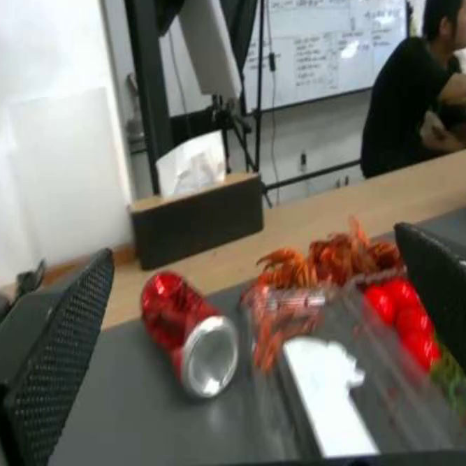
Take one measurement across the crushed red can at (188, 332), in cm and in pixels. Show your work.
Real size ≈ 6.4 cm
Edges: (163, 349), (219, 313)
Apparent size = √((219 - 163)² + (349 - 313)²) = 67 px
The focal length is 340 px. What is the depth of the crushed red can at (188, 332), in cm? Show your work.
Depth = focal length · real size / apparent size = 340 · 6.4 / 67 = 32.5 cm
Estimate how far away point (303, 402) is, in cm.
26.5
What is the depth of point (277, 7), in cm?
252.7
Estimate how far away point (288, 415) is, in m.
0.267
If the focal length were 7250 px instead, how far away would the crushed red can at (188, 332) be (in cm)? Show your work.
Depth = focal length · real size / apparent size = 7250 · 6.4 / 67 = 692.5 cm
